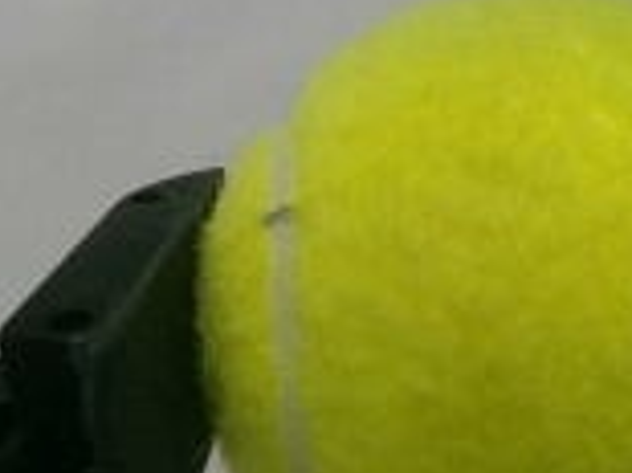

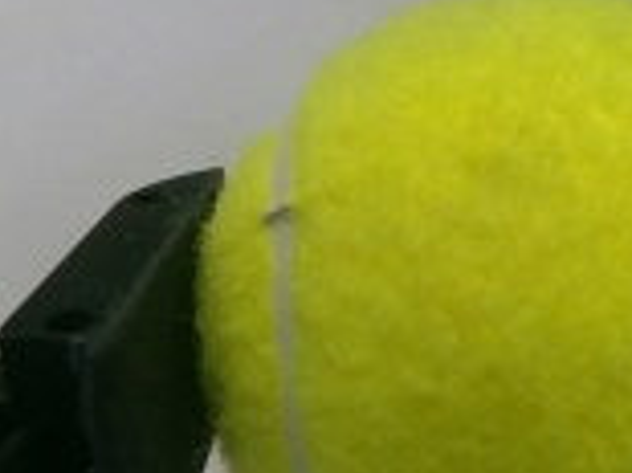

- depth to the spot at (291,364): 6 centimetres
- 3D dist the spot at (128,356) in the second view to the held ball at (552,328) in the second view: 4 centimetres
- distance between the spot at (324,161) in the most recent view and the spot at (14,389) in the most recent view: 4 centimetres
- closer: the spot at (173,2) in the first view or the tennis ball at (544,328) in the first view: The tennis ball at (544,328) in the first view
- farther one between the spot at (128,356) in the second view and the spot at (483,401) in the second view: The spot at (128,356) in the second view
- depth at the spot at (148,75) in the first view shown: 19 centimetres
